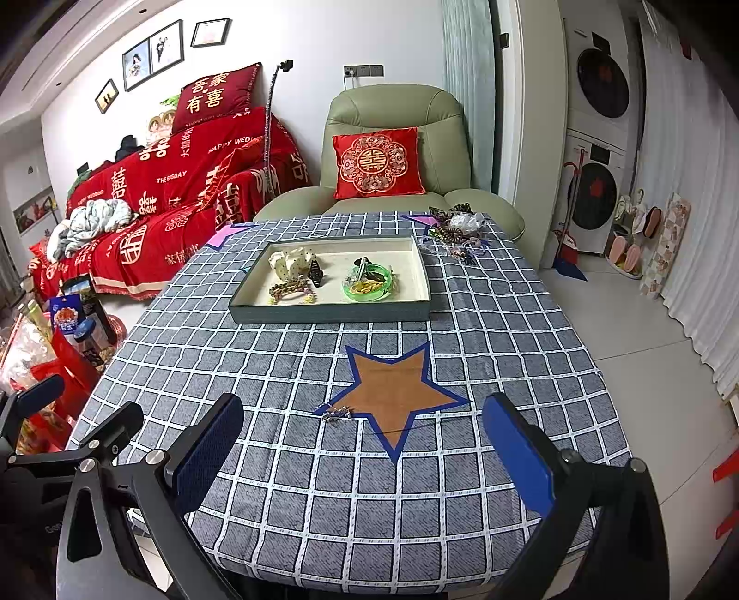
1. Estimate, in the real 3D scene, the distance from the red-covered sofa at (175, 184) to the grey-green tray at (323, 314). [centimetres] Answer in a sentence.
I'd say 189.5 cm.
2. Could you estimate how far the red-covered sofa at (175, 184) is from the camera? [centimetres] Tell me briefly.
150.2 cm or so.
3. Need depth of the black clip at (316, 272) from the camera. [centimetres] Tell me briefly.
Somewhere near 46.1 cm.
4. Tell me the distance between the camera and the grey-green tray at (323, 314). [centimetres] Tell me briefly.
Close to 38.4 cm.
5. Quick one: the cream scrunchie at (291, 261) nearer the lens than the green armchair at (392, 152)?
Yes
